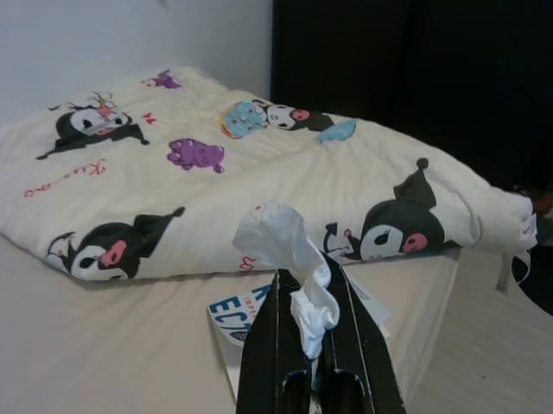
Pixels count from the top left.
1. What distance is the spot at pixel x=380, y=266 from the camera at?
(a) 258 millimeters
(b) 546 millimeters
(b) 546 millimeters
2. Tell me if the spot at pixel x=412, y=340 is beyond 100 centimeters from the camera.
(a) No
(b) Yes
(a) No
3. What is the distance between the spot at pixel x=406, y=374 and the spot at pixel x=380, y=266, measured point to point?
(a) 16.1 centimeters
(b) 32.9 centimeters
(a) 16.1 centimeters
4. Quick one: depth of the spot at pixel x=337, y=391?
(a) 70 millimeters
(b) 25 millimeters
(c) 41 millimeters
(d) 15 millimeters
(a) 70 millimeters
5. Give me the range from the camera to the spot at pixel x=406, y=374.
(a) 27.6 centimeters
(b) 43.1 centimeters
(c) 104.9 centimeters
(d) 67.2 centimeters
(b) 43.1 centimeters
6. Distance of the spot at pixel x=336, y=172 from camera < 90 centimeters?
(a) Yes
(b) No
(a) Yes
